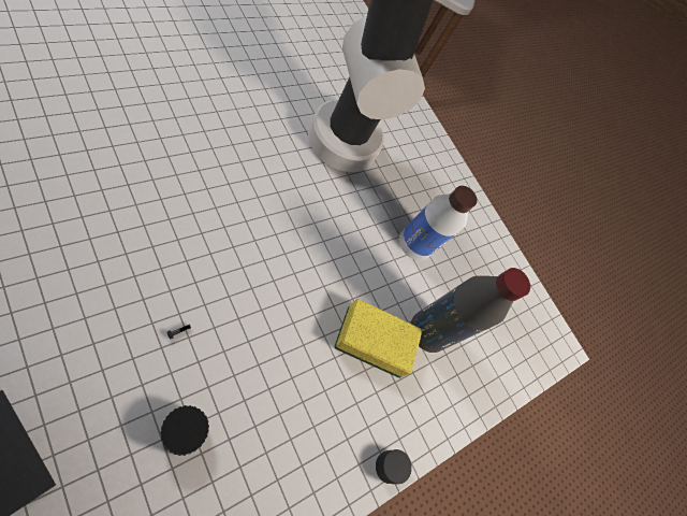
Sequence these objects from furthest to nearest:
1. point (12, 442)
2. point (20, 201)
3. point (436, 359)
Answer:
point (436, 359), point (20, 201), point (12, 442)

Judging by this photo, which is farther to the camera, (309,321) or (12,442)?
(309,321)

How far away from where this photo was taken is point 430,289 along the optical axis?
60.5 centimetres

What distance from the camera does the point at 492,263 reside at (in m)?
0.662

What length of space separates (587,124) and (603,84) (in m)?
0.408

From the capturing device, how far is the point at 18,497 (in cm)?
37.1

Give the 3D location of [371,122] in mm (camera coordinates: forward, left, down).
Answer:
(582, -37, -175)

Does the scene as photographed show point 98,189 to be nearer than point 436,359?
Yes

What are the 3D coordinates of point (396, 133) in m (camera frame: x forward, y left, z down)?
(0.709, -0.083, -0.195)

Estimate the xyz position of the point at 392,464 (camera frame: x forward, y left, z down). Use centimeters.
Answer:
(46.8, -5.1, 21.4)

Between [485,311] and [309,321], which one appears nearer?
[485,311]

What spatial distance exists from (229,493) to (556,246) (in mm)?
1644

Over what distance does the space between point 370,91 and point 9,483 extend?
1.649 ft

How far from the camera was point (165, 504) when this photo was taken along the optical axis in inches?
15.97

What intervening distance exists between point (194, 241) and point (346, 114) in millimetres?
247

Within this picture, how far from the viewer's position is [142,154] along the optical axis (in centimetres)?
54.3

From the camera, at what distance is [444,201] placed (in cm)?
53.7

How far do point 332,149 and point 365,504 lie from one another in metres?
0.424

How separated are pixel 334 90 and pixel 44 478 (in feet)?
1.962

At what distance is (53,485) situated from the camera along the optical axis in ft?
1.253

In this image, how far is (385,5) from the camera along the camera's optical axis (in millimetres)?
440

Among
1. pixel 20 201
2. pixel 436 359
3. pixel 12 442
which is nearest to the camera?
pixel 12 442

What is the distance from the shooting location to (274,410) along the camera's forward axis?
472 millimetres
